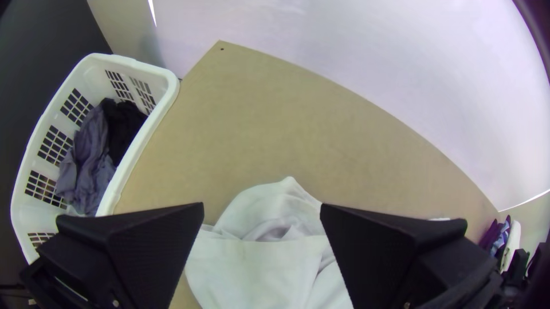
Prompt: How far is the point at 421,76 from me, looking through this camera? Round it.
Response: Around 32 cm.

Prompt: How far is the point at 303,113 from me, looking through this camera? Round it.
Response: Around 32 cm.

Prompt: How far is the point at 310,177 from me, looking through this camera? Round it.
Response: Around 28 cm.

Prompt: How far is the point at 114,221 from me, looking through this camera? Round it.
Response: Around 5 cm.

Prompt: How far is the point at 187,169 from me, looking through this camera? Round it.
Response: Around 27 cm.

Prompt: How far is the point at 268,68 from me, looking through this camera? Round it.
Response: Around 34 cm.

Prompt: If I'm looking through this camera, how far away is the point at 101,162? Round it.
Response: Around 47 cm.

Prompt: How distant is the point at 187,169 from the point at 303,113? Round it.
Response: Around 20 cm.

